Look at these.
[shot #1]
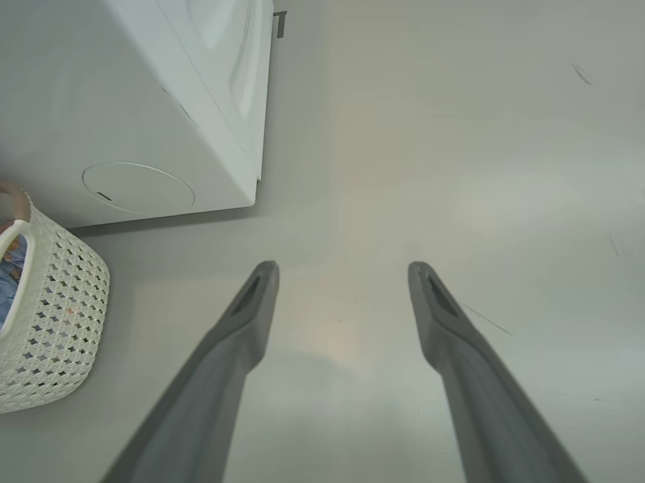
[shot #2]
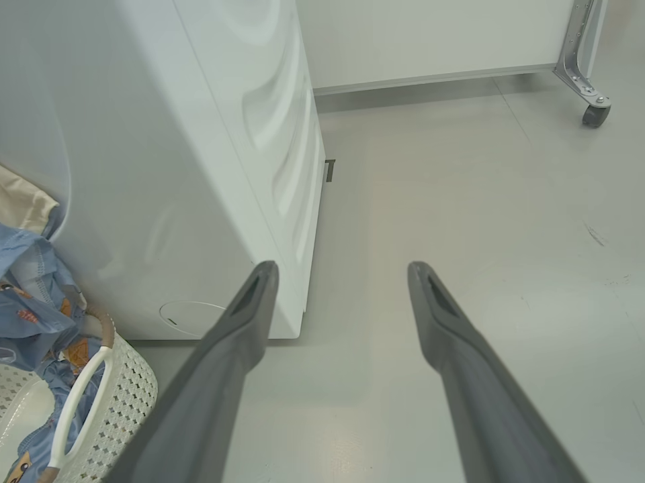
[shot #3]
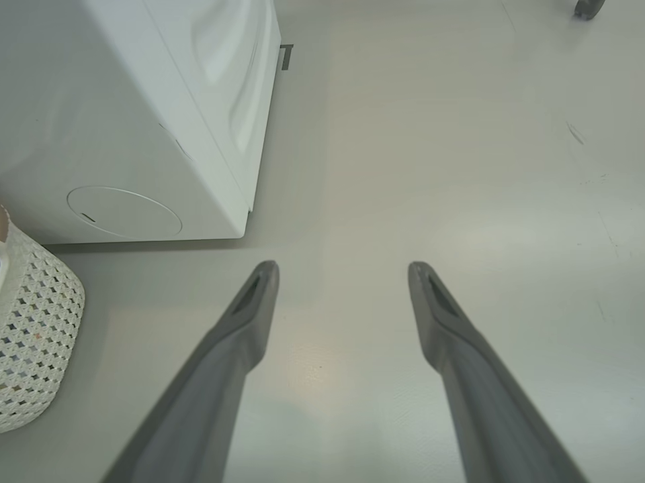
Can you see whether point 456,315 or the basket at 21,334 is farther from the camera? the basket at 21,334
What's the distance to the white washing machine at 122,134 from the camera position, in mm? Approximately 261 millimetres.
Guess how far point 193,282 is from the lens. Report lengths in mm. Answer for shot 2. Approximately 349 millimetres.
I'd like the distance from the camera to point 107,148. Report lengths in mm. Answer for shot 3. Close to 273 millimetres.
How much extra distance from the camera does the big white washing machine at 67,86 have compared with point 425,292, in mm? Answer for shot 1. 151 millimetres more distance.
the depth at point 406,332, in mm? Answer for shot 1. Close to 341 millimetres.
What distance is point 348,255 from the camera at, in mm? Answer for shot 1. It's about 397 millimetres away.
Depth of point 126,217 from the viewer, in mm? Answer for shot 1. Approximately 417 millimetres.
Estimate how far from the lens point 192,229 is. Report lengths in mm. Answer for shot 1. Roughly 449 millimetres.
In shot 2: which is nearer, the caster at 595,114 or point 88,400 Point 88,400, I think.
